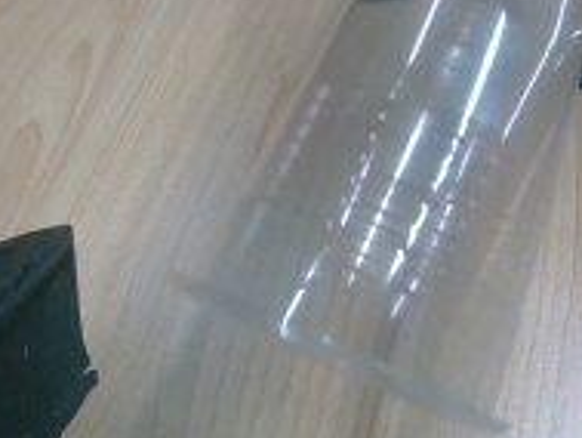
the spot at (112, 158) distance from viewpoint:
0.260 meters
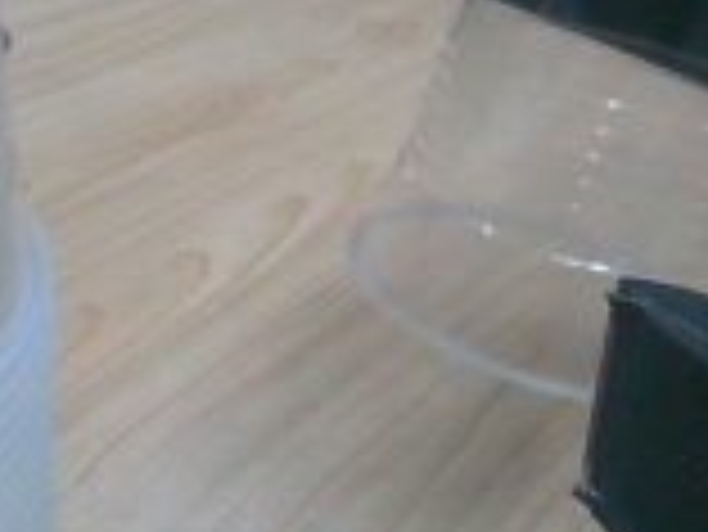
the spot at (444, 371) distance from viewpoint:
0.280 meters
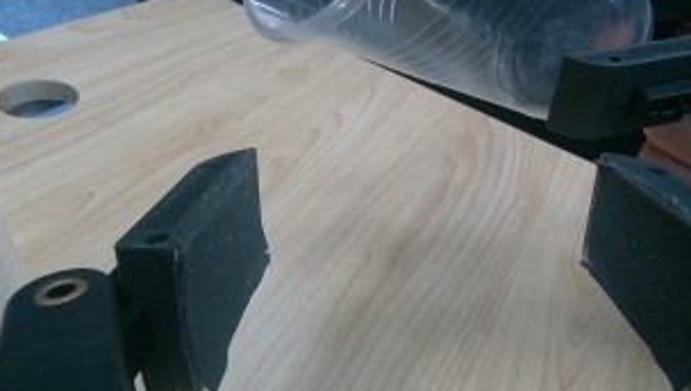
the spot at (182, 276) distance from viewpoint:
0.072 meters
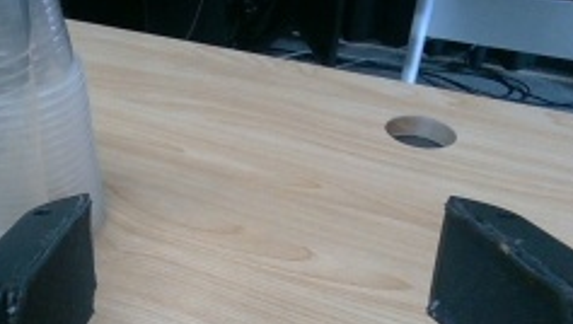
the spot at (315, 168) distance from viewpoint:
0.355 meters
